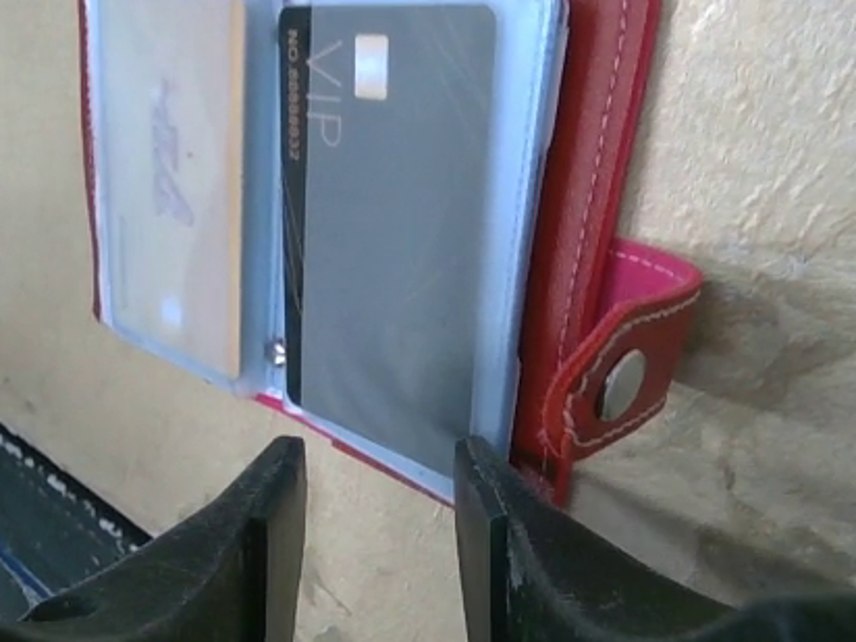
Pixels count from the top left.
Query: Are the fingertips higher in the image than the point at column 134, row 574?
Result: Yes.
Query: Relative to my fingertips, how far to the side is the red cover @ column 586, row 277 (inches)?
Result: 1.4 in to the right or so.
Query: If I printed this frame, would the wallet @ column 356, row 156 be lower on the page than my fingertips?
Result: No.
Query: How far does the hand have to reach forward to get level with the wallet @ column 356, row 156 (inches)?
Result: The wallet @ column 356, row 156: 1.8 in.
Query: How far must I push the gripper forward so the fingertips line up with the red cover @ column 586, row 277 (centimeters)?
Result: It's 1.4 cm.
